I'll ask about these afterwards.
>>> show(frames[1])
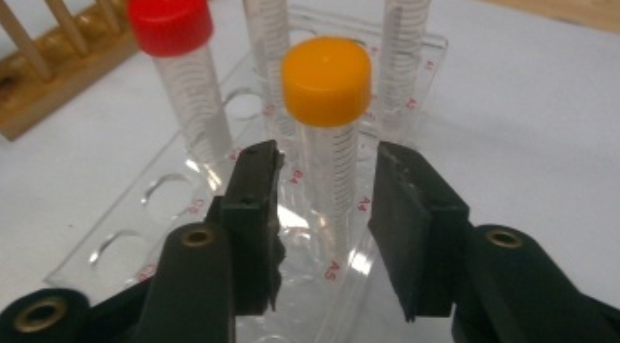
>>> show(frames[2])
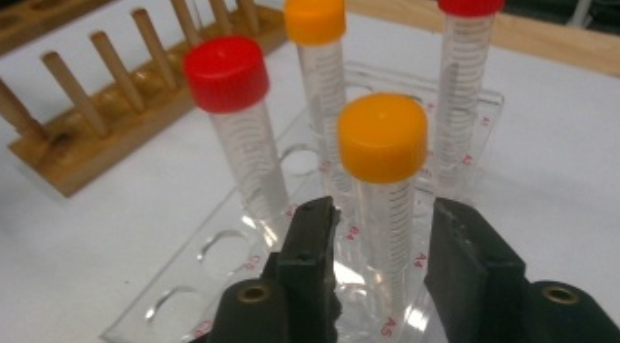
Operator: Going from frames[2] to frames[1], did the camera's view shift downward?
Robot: Yes
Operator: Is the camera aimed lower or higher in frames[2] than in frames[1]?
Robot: Higher
